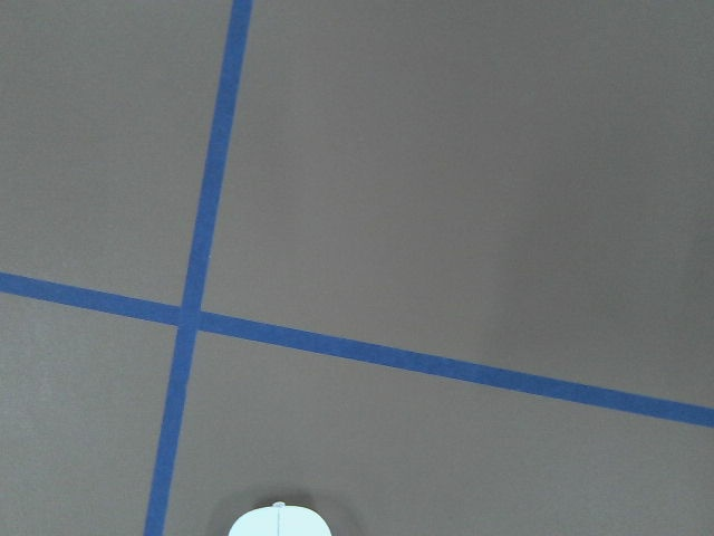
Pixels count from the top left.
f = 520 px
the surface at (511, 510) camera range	27cm
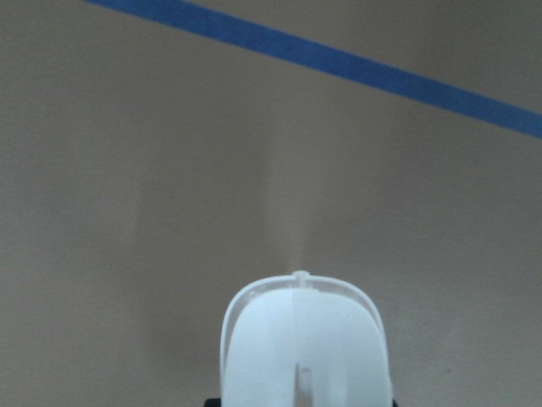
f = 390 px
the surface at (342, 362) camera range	14cm
